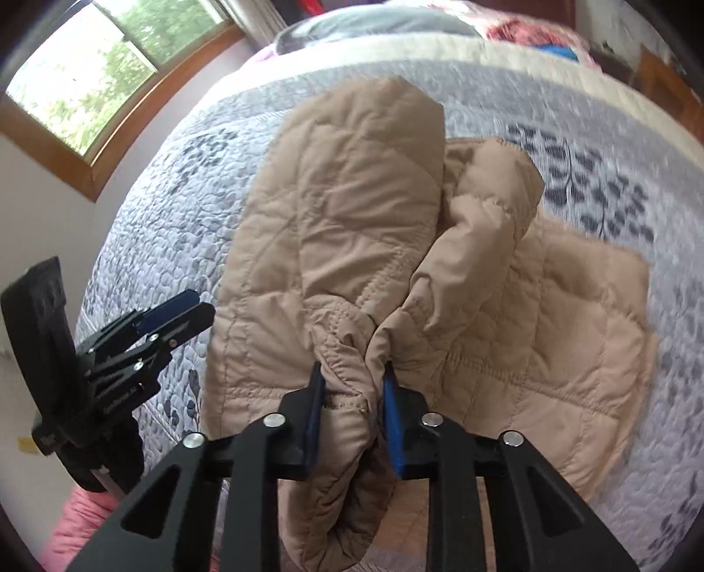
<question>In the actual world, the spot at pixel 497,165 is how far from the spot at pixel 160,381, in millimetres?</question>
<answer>395</answer>
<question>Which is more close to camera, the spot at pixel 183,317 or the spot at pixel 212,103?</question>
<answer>spot at pixel 183,317</answer>
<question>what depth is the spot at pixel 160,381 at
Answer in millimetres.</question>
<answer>267</answer>
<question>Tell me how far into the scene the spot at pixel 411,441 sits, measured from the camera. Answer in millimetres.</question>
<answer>72</answer>
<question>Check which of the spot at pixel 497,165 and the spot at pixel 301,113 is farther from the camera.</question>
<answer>spot at pixel 301,113</answer>
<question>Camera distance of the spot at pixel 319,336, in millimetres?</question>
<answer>120</answer>
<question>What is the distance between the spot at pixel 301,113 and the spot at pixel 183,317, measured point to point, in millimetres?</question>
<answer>157</answer>
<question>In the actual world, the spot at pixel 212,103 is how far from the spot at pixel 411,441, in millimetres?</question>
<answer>803</answer>
